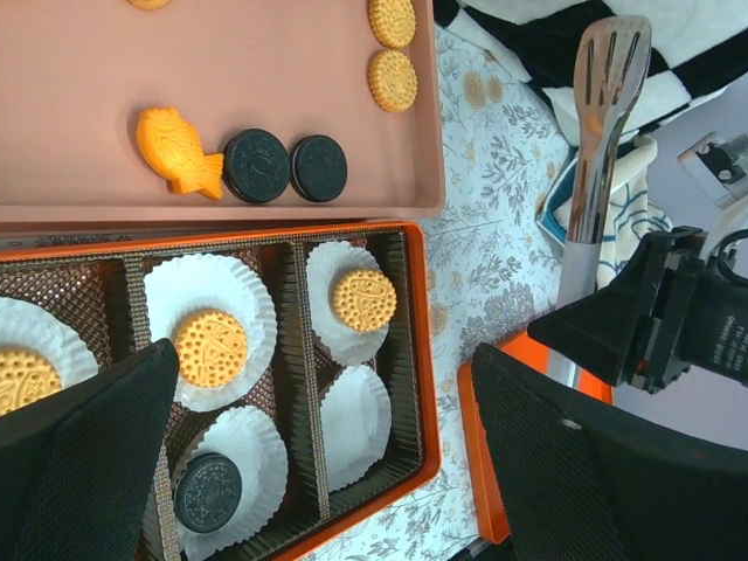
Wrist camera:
[request] From the camera's perspective, if the gripper moves sideways to knock the black cookie seen at 207,493 aside, is the gripper side farthest from the black cookie seen at 207,493 its right or left?
[reply] right
[request] Would a small pan to the left move the black cookie seen at 207,493 closer to the edge of the picture?
[reply] no
